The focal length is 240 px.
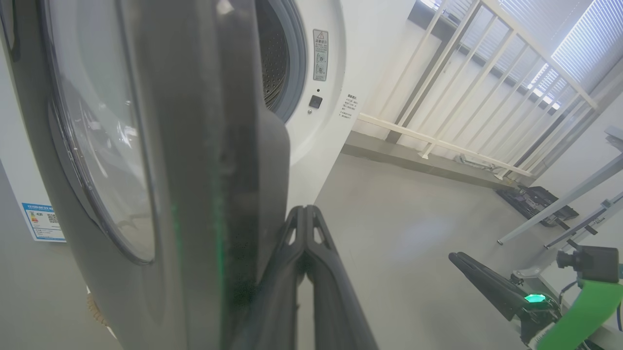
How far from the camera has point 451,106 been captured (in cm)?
140.1

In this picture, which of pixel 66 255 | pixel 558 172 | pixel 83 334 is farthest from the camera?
pixel 558 172

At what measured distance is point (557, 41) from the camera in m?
1.278

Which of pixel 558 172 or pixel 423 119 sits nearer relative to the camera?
pixel 423 119

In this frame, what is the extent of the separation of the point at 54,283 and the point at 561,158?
9.309 ft

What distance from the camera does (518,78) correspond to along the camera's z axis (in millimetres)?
1371

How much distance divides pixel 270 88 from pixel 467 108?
1.442m

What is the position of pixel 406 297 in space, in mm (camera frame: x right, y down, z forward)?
(298, 388, 724)

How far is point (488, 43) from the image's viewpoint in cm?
121.2

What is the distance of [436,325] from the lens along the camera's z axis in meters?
0.678

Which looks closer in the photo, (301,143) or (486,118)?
(301,143)

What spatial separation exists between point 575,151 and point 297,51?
2.452m

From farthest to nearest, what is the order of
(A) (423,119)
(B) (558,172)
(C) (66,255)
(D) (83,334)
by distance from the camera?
(B) (558,172), (A) (423,119), (C) (66,255), (D) (83,334)

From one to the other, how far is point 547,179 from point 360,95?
7.584 ft

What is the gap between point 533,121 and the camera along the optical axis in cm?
160.9

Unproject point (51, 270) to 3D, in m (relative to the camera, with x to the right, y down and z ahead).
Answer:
(-0.501, 0.196, 0.447)

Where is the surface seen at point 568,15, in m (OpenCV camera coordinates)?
(1.421, -0.846, 1.203)

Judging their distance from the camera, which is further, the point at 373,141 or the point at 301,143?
the point at 373,141

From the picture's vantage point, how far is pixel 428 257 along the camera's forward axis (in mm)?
916

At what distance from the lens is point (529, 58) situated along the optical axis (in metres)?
1.296

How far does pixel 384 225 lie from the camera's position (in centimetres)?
98.7

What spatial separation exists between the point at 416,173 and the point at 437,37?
32.01 inches

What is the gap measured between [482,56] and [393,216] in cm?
100.3
